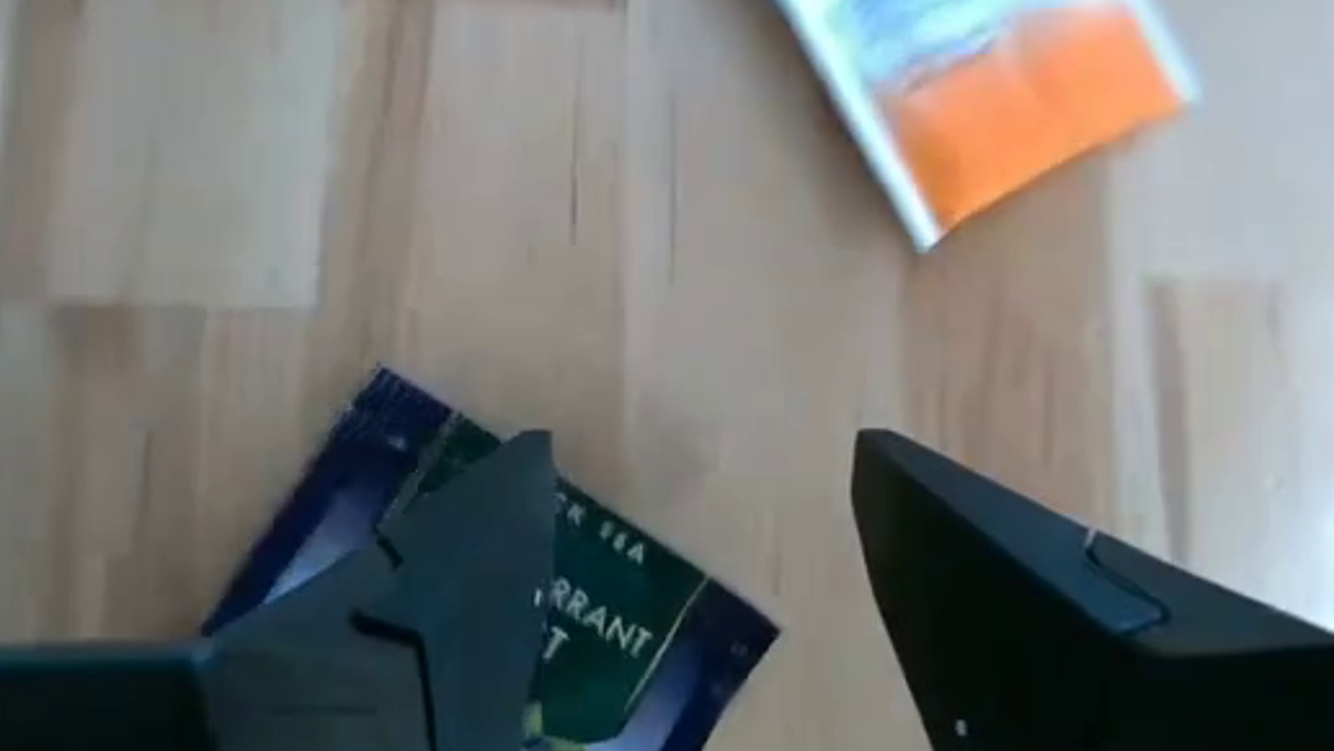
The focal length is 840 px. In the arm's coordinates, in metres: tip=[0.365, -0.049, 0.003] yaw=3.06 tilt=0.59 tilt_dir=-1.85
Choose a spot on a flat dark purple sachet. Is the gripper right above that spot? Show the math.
Flat dark purple sachet: at (636, 638)
Spot straight below the gripper: (700, 468)
Offset right in the image ≈ -0.010 m
Offset up in the image ≈ -0.023 m
Image right, in the arm's axes = (cos(yaw), sin(yaw)) = (cos(3.06), sin(3.06)) = (-0.997, 0.082)
Image up, in the arm's axes = (-sin(yaw), cos(yaw)) = (-0.082, -0.997)
Move = offset right × image right + offset up × image up = -0.010 × (-0.997, 0.082) + (-0.023) × (-0.082, -0.997) = (0.012, 0.022) m
New position = tip + move = (0.365, -0.049) + (0.012, 0.022) = (0.377, -0.027) m
Distance to move = √(0.012² + 0.022²) = 0.025 m
Lined up (within 0.02 m)? 0.025 ≥ 0.02, so no
